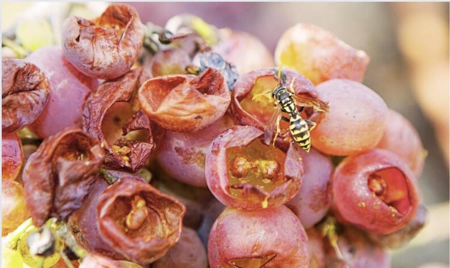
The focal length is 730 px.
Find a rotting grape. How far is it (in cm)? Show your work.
Pixel: (119, 122)
Opposite edges: (113, 80), (128, 169)
Size in pixels = √((128 - 113)² + (169 - 80)²) = 90 px
Real size ≈ 1.7 cm
Distance from the camera = focal length · real size / size in pixels = 730 · 1.7 / 90 = 13.8 cm
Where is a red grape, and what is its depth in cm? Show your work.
Pixel: (319, 54)
Opposite edges: (278, 41), (365, 69)
Size in pixels = √((365 - 278)² + (69 - 41)²) = 91 px
Real size ≈ 2.0 cm
Distance from the camera = focal length · real size / size in pixels = 730 · 2.0 / 91 = 16.0 cm
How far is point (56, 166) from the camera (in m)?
0.124
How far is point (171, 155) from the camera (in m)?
0.144
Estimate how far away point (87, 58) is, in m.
0.136
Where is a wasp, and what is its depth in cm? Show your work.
Pixel: (293, 111)
Opposite edges: (275, 69), (306, 151)
Size in pixels = √((306 - 275)² + (151 - 69)²) = 88 px
Real size ≈ 1.7 cm
Distance from the camera = focal length · real size / size in pixels = 730 · 1.7 / 88 = 14.1 cm
